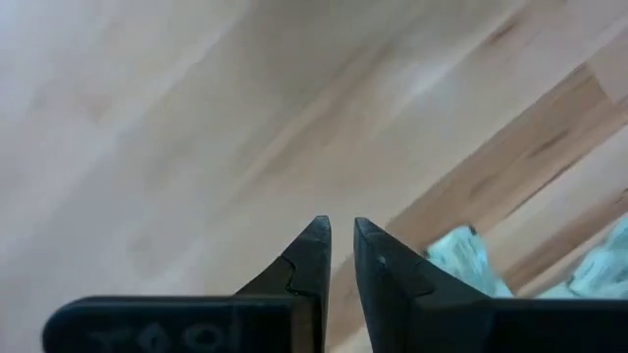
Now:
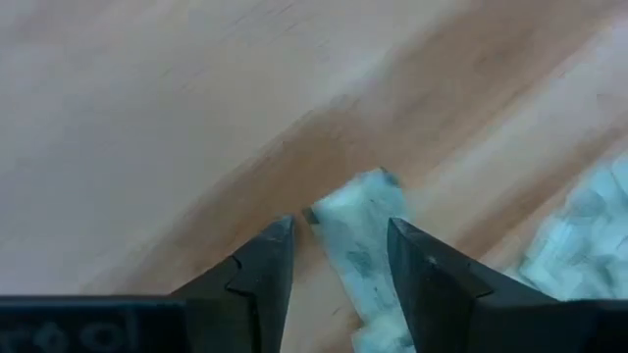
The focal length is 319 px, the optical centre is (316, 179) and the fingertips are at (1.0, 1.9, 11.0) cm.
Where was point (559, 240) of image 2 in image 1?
[603, 265]
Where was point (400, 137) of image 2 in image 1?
[478, 206]
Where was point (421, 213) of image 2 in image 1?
[492, 250]
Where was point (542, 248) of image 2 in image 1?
[588, 270]
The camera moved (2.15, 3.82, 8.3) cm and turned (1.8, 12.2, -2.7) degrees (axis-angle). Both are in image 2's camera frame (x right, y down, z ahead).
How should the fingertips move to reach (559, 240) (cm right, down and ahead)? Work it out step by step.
Match in image 1: (603, 265)
Lens distortion: small
With the camera's turn undone = (603, 265) rotated by (-1.8, -12.2, 2.7) degrees = (497, 273)
Parallax in x = 497 - 559 = -62 px
Pixels from centre = 497 - 316 = 181 px
Depth = (focal length · move right - pixels from centre · move ahead) / parallax = (319 · 2.15 - 181 · 8.3) / (-62) = (685.85 - 1502.3) / (-62) = -816.45 / (-62) = 13.2 cm
Right of the camera ≈ 10.2 cm
Down from the camera ≈ 2.6 cm
From the fingertips = (right, down, depth) - fingertips = (10.2, 2.6, 13.2) - (1.0, 1.9, 11.0) = (9.2, 0.7, 2.2) cm
If I closed now, would that point be between the fingertips? no
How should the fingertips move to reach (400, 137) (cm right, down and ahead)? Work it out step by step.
Match in image 1: (478, 206)
Lens distortion: small
With the camera's turn undone = (478, 206) rotated by (-1.8, -12.2, 2.7) degrees = (399, 219)
Parallax in y = 219 - 137 = 82 px
Pixels from centre = 219 - 179 = 40 px
Depth = (focal length · move down - pixels from centre · move ahead) / parallax = (319 · 3.82 - 40 · 8.3) / 82 = (1218.58 - 332) / 82 = 886.58 / 82 = 10.8 cm
Right of the camera = (x - centre x) · depth / focal length = (400 - 316) · 10.8 / 319 = 2.8 cm
Down from the camera = (y - centre y) · depth / focal length = (137 - 179) · 10.8 / 319 = -1.4 cm
From the fingertips = (right, down, depth) - fingertips = (2.8, -1.4, 10.8) - (1.0, 1.9, 11.0) = (1.8, -3.3, -0.2) cm
If I closed now, would that point be between the fingertips? no
